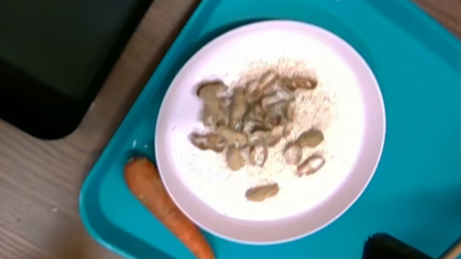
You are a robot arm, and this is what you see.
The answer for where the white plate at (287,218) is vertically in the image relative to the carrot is down.
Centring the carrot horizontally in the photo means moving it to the right.
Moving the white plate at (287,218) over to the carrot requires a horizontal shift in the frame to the left.
